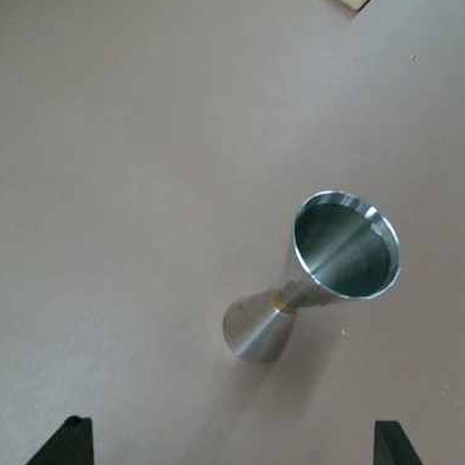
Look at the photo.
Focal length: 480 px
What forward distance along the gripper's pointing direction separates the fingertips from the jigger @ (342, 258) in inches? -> 2.1
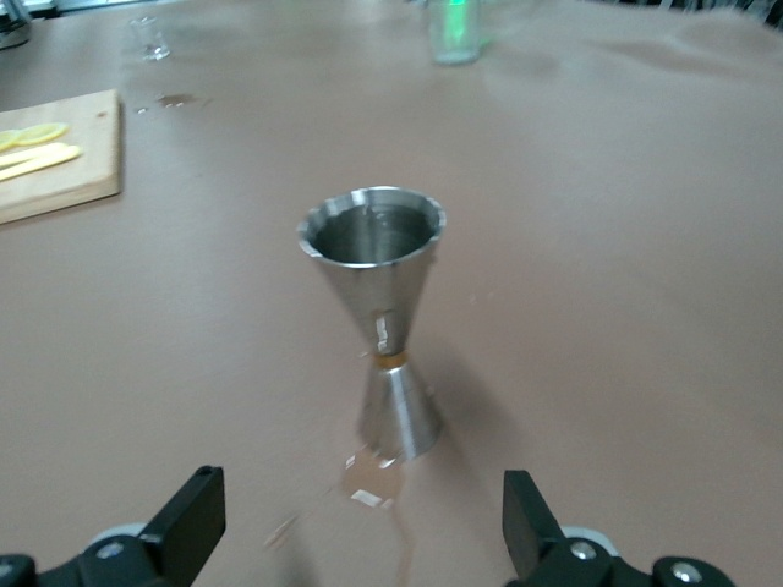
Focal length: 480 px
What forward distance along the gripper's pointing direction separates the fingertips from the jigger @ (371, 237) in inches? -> 0.9
